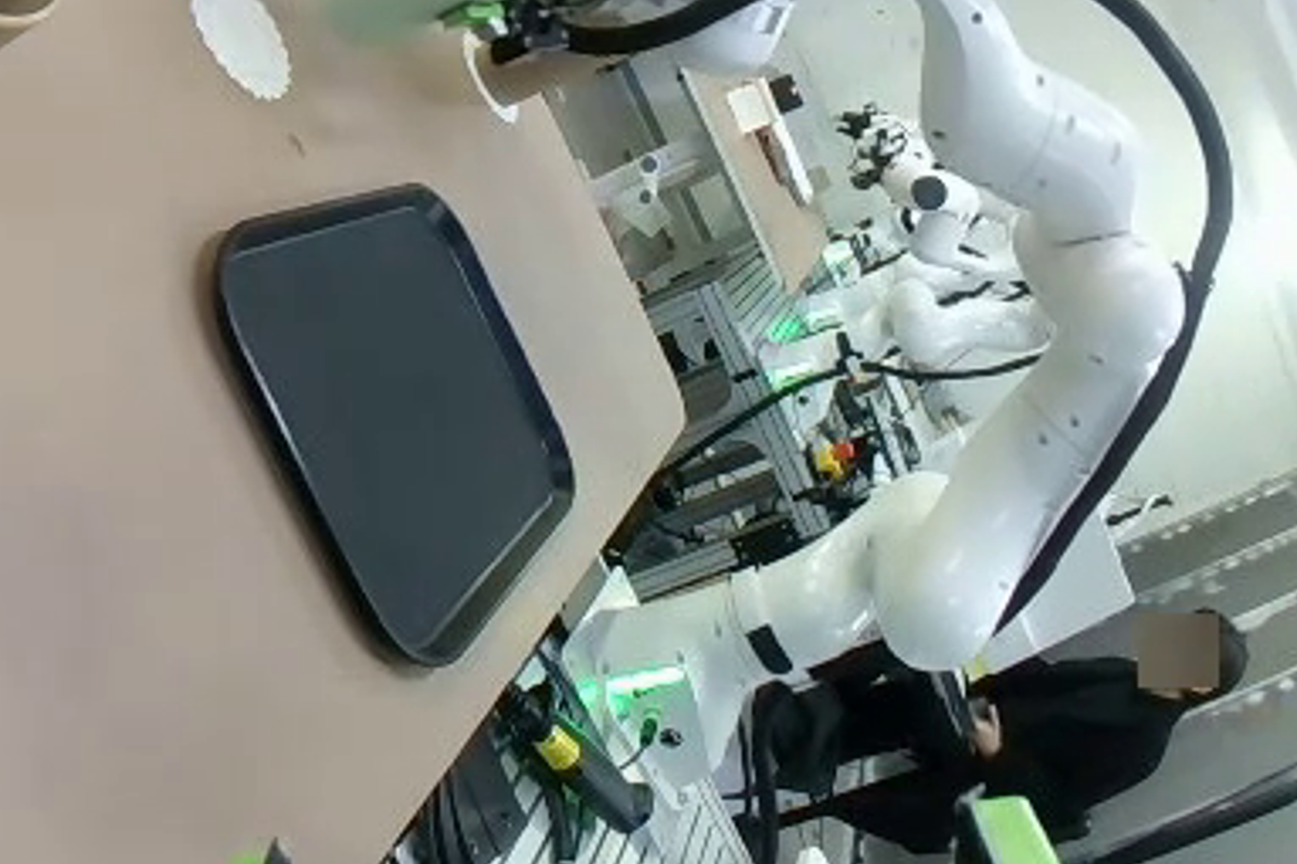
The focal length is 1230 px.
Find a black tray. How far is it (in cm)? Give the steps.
Pixel: (380, 360)
Edge pixels: (305, 207), (496, 600)
Span in the image = sqrt((496 - 305)^2 + (600 - 207)^2) = 437 px
Real span ≈ 26.3 cm
Depth = focal length * real span / span in the image = 1230 * 26.3 / 437 = 74.0 cm
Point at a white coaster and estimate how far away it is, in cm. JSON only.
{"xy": [238, 28], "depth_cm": 72.7}
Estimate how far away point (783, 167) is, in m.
2.931
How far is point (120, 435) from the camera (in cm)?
50.2
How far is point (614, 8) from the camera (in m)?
0.796
